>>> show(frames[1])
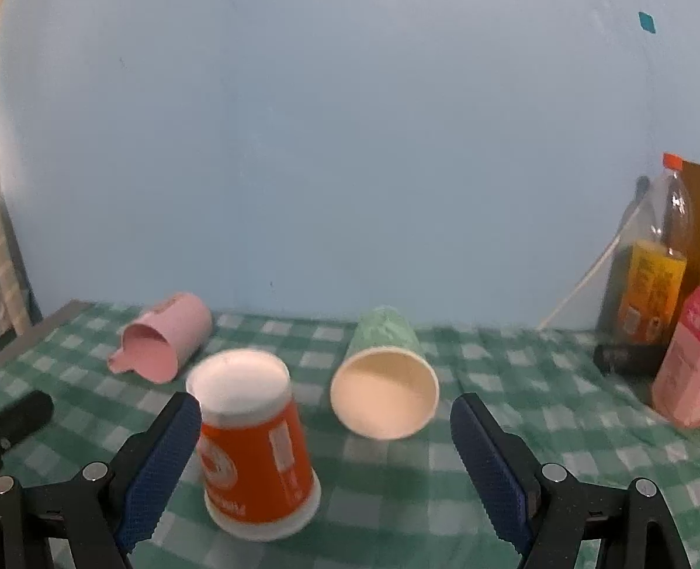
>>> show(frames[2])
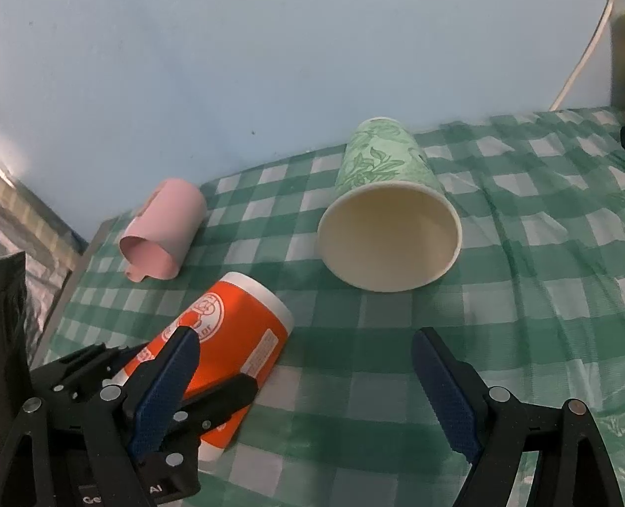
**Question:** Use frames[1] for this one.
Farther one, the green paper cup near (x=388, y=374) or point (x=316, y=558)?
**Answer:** The green paper cup near (x=388, y=374).

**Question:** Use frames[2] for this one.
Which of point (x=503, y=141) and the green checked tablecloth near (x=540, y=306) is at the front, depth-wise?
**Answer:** The green checked tablecloth near (x=540, y=306).

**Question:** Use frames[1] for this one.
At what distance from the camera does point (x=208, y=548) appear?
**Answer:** 0.175 meters.

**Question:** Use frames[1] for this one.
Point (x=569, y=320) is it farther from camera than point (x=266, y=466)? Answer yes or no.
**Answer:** Yes.

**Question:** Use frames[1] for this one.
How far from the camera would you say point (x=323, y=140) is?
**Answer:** 0.396 meters.

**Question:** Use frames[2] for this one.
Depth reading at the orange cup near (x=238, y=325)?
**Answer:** 0.162 meters.

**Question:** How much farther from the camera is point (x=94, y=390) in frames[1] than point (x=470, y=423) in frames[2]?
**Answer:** 0.248 meters.

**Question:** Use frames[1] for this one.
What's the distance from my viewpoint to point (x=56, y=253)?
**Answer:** 0.491 meters.

